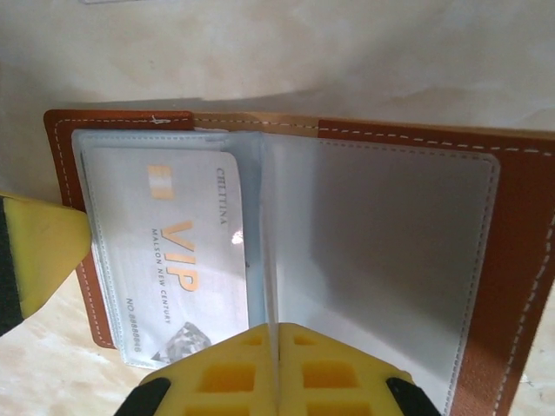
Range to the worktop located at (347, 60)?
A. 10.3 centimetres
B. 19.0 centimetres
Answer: A. 10.3 centimetres
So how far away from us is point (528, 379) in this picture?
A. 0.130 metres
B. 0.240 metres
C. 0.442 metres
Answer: A. 0.130 metres
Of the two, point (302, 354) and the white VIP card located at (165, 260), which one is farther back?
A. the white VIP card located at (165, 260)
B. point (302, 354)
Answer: A. the white VIP card located at (165, 260)
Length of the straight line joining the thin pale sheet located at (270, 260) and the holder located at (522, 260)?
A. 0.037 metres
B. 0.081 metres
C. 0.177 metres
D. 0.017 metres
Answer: B. 0.081 metres
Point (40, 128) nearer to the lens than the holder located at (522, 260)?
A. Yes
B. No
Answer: B. No
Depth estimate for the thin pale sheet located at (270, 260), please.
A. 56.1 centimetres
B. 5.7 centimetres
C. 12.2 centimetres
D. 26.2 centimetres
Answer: C. 12.2 centimetres
